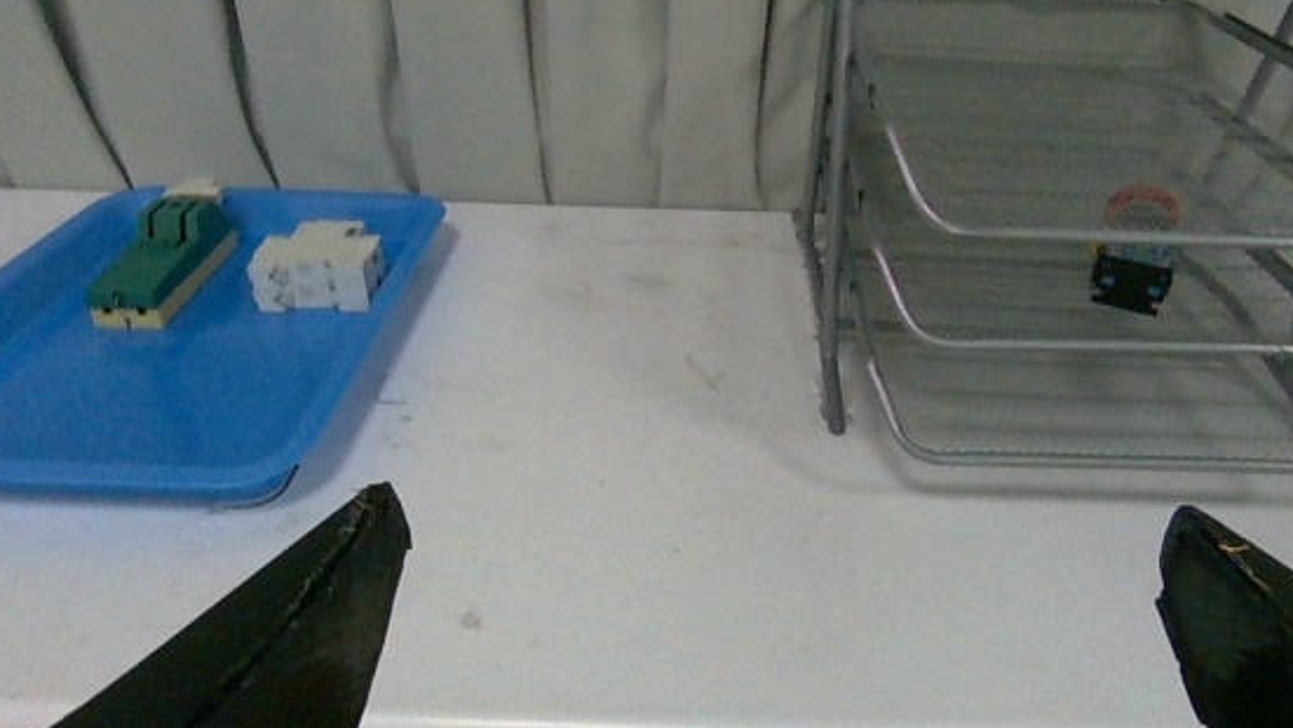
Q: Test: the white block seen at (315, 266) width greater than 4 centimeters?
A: Yes
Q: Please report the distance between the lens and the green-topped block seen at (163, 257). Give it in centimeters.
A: 62.1 centimeters
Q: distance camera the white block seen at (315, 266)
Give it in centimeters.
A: 61.0 centimeters
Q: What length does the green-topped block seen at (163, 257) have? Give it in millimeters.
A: 121 millimeters
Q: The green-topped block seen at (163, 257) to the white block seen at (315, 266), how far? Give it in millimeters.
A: 108 millimeters
